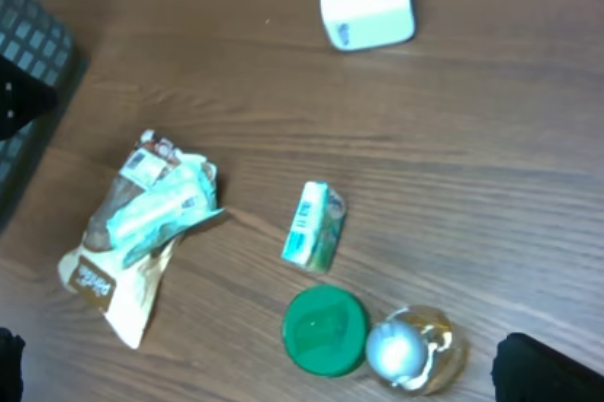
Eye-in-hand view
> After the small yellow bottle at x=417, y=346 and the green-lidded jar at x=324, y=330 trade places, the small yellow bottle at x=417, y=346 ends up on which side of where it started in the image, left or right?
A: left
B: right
A
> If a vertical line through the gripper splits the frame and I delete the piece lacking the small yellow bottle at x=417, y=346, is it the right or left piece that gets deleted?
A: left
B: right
A
